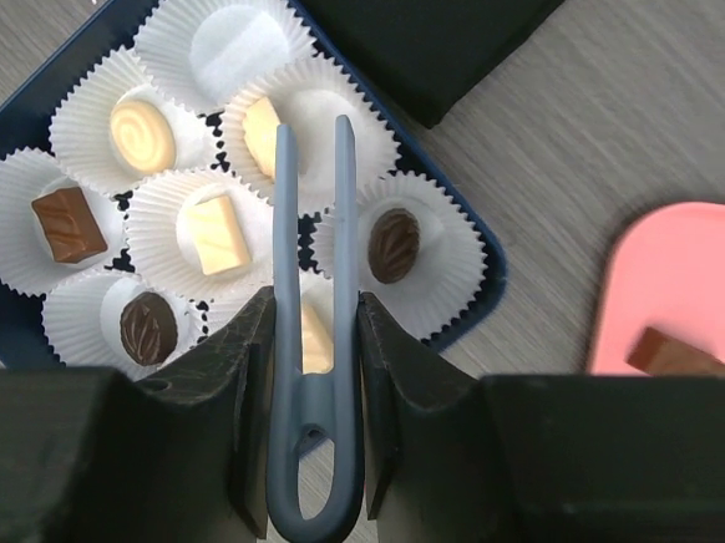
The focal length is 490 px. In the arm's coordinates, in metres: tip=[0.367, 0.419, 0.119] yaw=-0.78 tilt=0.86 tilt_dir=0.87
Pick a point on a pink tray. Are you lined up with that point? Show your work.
Pink tray: at (665, 274)
Where the gripper would land if it went straight down: (332, 282)
Gap right in the picture ≈ 0.152 m
Gap up in the picture ≈ 0.004 m
Picture right, in the arm's axes = (cos(yaw), sin(yaw)) = (cos(-0.78), sin(-0.78)) = (0.711, -0.703)
Picture up, in the arm's axes = (-sin(yaw), cos(yaw)) = (0.703, 0.711)
Move = gap right * picture right + gap up * picture up = 0.152 * (0.711, -0.703) + 0.004 * (0.703, 0.711) = (0.111, -0.104) m
New position = tip + move = (0.367, 0.419) + (0.111, -0.104) = (0.478, 0.315) m
Distance to move = sqrt(0.111^2 + (-0.104)^2) = 0.152 m
Lined up (within 0.02 m)? 0.152 >= 0.02, so no
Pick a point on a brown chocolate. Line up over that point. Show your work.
Brown chocolate: at (72, 234)
Where the gripper would land if it went straight down: (332, 282)
Gap right in the picture ≈ -0.125 m
Gap up in the picture ≈ 0.018 m
Picture right, in the arm's axes = (cos(yaw), sin(yaw)) = (cos(-0.78), sin(-0.78)) = (0.711, -0.703)
Picture up, in the arm's axes = (-sin(yaw), cos(yaw)) = (0.703, 0.711)
Move = gap right * picture right + gap up * picture up = -0.125 * (0.711, -0.703) + 0.018 * (0.703, 0.711) = (-0.076, 0.101) m
New position = tip + move = (0.367, 0.419) + (-0.076, 0.101) = (0.291, 0.520) m
Distance to move = sqrt((-0.076)^2 + 0.101^2) = 0.126 m
Lined up already (within 0.02 m)? 0.126 >= 0.02, so no
